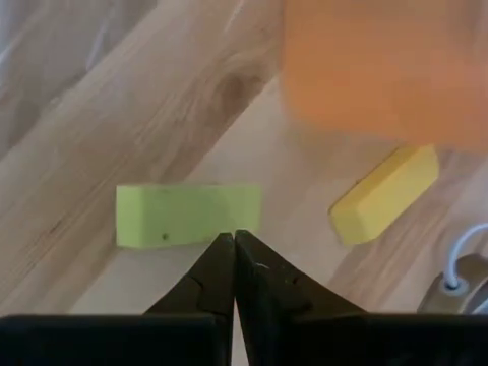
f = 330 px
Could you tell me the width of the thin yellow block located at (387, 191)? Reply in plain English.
The real-world width of the thin yellow block located at (387, 191) is close to 24 mm.
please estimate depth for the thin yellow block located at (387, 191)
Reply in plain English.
The thin yellow block located at (387, 191) lies at roughly 145 mm from the camera.
